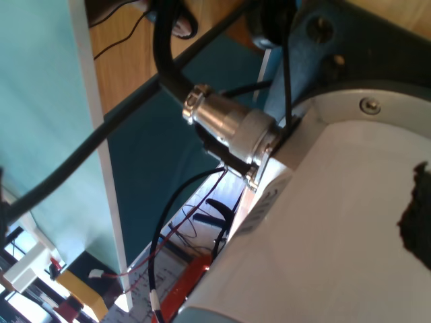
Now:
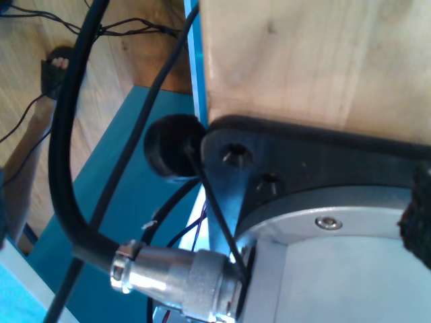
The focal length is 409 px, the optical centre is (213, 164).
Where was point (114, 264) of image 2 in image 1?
[191, 94]
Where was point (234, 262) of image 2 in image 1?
[280, 124]
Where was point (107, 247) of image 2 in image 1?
[186, 83]
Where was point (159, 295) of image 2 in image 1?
[215, 129]
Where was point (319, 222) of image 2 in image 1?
[363, 105]
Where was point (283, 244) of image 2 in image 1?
[324, 123]
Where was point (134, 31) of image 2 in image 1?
out of view
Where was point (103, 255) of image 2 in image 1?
[180, 89]
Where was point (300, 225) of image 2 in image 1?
[345, 106]
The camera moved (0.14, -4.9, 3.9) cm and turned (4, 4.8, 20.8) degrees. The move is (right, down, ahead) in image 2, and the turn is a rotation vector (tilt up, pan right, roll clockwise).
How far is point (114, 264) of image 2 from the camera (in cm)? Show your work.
Match in image 1: (191, 94)
Lens distortion: small
Corrected for the turn = (191, 94) rotated by (-4, -4.8, -20.8) degrees = (139, 140)
Parallax in y = 140 - 264 = -124 px
Pixels from centre = 140 - 164 = -24 px
Depth = (focal length * move down - pixels from centre * move ahead) / parallax = (409 * (-4.9) - (-24) * 3.9) / (-124) = (-2004.1 - (-93.6)) / (-124) = -1910.5 / (-124) = 15.4 cm
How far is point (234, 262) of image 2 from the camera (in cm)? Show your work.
Match in image 1: (280, 124)
Lens distortion: small
Corrected for the turn = (280, 124) rotated by (-4, -4.8, -20.8) degrees = (232, 138)
Parallax in y = 138 - 262 = -124 px
Pixels from centre = 138 - 164 = -26 px
Depth = (focal length * move down - pixels from centre * move ahead) / parallax = (409 * (-4.9) - (-26) * 3.9) / (-124) = (-2004.1 - (-101.4)) / (-124) = -1902.7 / (-124) = 15.3 cm
